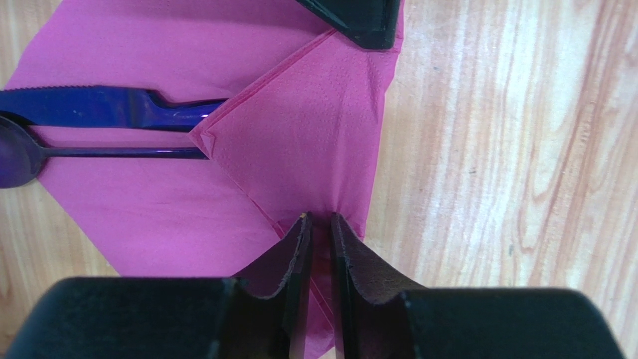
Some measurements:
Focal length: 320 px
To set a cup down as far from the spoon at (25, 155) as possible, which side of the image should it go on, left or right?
right
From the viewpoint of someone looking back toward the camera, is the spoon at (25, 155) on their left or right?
right
